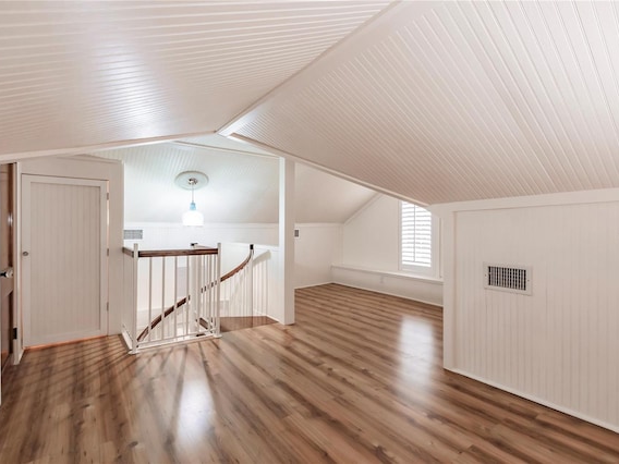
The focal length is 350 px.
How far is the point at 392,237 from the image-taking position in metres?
6.72

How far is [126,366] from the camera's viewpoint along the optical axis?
10.2 feet

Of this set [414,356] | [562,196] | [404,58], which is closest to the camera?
[404,58]

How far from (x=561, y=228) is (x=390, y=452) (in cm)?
183

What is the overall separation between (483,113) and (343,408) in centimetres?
203

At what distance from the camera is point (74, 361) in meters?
3.21

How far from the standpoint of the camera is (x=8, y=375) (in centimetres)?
290

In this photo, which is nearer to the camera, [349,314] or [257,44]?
[257,44]

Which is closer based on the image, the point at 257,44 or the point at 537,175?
the point at 257,44

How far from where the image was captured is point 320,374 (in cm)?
297

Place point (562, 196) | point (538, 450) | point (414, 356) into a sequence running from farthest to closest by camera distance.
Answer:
1. point (414, 356)
2. point (562, 196)
3. point (538, 450)

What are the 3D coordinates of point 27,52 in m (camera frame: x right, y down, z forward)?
(-0.72, -0.46, 0.89)

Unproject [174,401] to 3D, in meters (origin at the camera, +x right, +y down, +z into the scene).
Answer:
(-0.96, 1.21, 2.48)

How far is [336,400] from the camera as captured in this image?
2.51m

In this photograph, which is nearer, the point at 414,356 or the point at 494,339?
the point at 494,339

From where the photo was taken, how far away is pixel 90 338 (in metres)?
3.84

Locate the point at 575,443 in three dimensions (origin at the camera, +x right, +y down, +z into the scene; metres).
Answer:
(1.52, 1.21, 1.99)

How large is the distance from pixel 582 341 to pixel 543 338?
0.23m

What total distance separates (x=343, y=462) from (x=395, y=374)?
1.25 m

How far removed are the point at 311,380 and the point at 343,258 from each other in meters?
5.13

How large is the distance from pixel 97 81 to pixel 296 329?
3557 mm

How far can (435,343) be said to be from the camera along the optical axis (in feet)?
12.4

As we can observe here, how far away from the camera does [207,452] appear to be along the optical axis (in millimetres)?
1918
